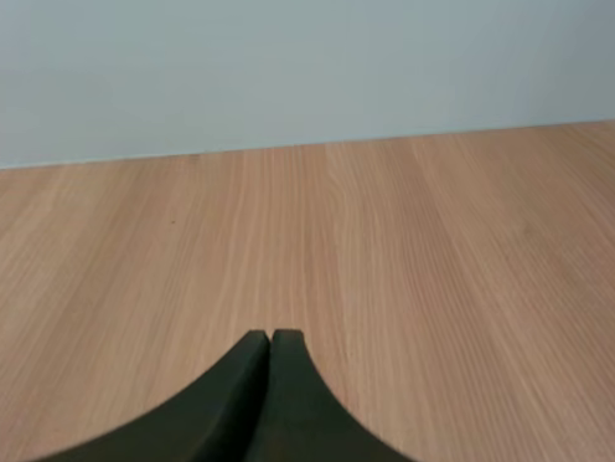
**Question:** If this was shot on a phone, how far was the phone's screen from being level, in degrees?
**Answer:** About 53°

